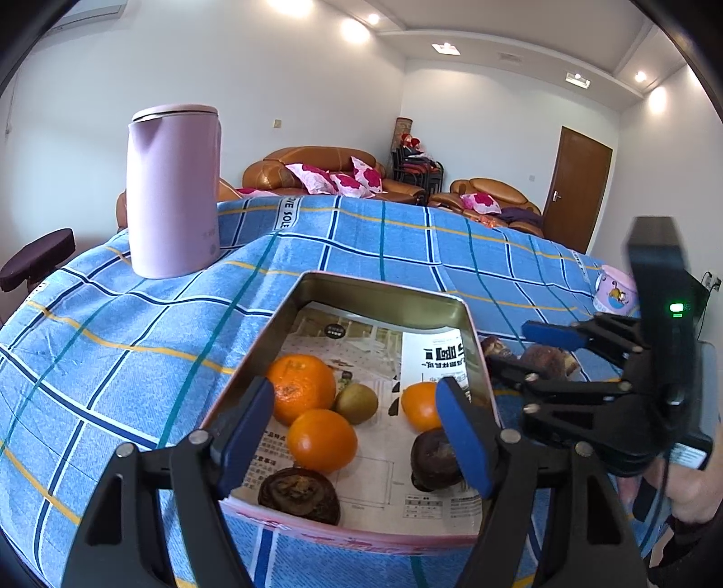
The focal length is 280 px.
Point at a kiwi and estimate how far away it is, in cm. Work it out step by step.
Position in the image: (357, 403)
Endpoints: (341, 390), (373, 416)
Size in the image = sqrt((373 - 341)^2 + (416 - 390)^2) = 41 px
Physical size ≈ 2.6 cm
Depth = focal length * physical size / size in the image = 280 * 2.6 / 41 = 17.8 cm
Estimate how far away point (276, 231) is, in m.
0.390
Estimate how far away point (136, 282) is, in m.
0.270
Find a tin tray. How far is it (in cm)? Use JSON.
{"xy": [316, 290], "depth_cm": 25.8}
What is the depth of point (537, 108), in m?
2.563
